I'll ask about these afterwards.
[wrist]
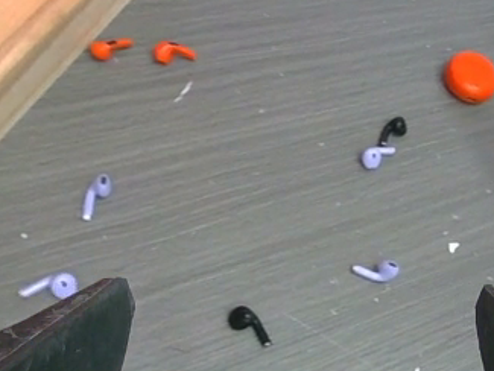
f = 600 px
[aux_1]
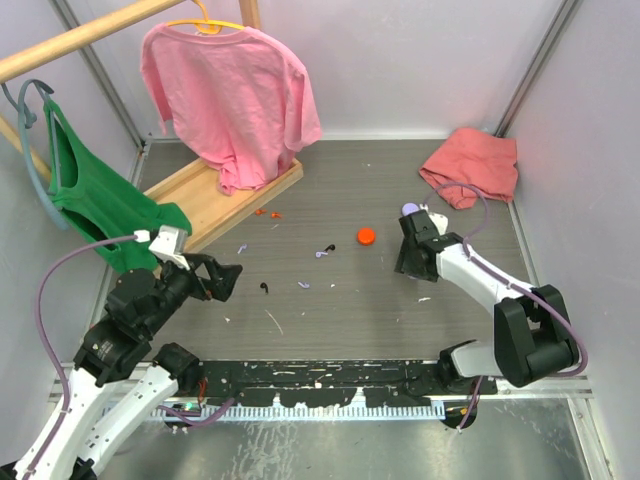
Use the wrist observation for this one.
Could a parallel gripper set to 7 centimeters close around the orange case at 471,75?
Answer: yes
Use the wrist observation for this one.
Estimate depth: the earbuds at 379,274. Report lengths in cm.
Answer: 43.1
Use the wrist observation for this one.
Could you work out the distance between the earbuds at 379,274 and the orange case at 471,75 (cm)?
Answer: 21.1
